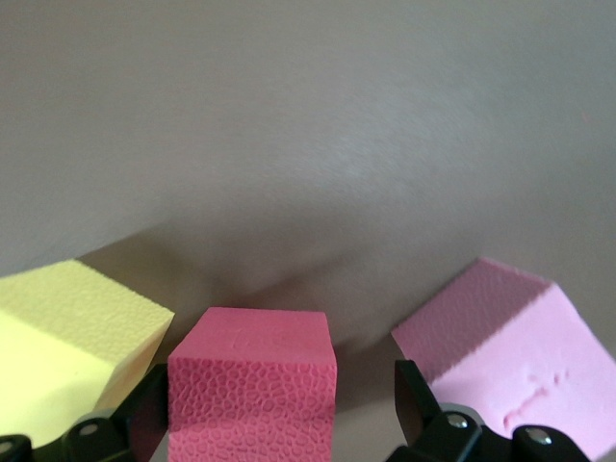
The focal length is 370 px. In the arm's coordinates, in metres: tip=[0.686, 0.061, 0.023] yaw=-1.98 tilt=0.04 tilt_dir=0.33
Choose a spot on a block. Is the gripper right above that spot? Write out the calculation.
Block: pixel (253, 372)
Going straight down, the gripper lands at: (285, 368)
Offset right in the picture: about -0.006 m
Offset up in the picture: about 0.017 m
Picture right, in the arm's axes = (cos(yaw), sin(yaw)) = (cos(-1.98), sin(-1.98)) = (-0.398, -0.917)
Picture up, in the arm's axes = (-sin(yaw), cos(yaw)) = (0.917, -0.398)
Move = offset right * picture right + offset up * picture up = -0.006 * (-0.398, -0.917) + 0.017 * (0.917, -0.398) = (0.018, -0.001) m
Target = tip + move = (0.686, 0.061) + (0.018, -0.001) = (0.704, 0.060) m
Distance to move = sqrt(0.018^2 + (-0.001)^2) = 0.018 m
Lined up (within 0.02 m)? 0.018 < 0.02, so yes
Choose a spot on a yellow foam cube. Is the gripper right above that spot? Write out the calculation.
Yellow foam cube: pixel (80, 336)
Going straight down, the gripper lands at: (285, 368)
Offset right in the picture: about -0.075 m
Offset up in the picture: about 0.024 m
Picture right, in the arm's axes = (cos(yaw), sin(yaw)) = (cos(-1.98), sin(-1.98)) = (-0.398, -0.917)
Picture up, in the arm's axes = (-sin(yaw), cos(yaw)) = (0.917, -0.398)
Move = offset right * picture right + offset up * picture up = -0.075 * (-0.398, -0.917) + 0.024 * (0.917, -0.398) = (0.052, 0.059) m
Target = tip + move = (0.686, 0.061) + (0.052, 0.059) = (0.738, 0.120) m
Distance to move = sqrt(0.052^2 + 0.059^2) = 0.079 m
Lined up (within 0.02 m)? 0.079 >= 0.02, so no
